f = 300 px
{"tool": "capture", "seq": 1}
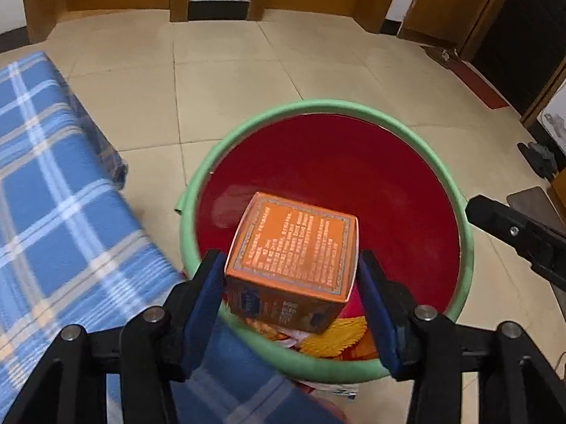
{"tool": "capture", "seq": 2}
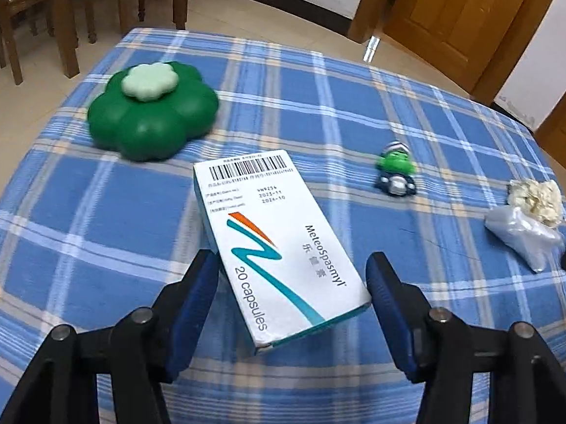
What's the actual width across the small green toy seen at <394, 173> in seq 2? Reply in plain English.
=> 1.2 inches wide.
